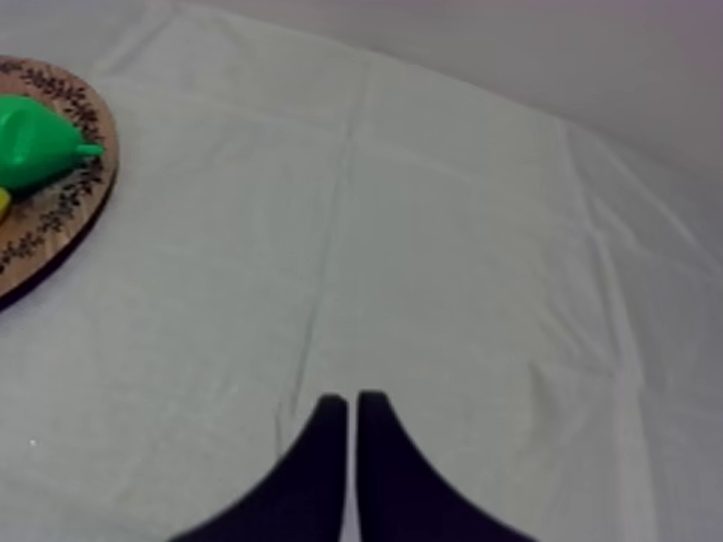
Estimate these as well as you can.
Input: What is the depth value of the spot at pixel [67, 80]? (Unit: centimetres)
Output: 43.0 centimetres
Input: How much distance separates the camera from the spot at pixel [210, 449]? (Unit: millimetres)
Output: 266 millimetres
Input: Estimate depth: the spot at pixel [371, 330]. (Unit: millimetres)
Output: 341 millimetres
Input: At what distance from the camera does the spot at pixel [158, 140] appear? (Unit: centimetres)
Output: 42.1 centimetres
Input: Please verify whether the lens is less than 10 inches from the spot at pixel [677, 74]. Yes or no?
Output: No
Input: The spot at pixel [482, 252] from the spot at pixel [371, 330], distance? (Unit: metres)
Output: 0.121 metres
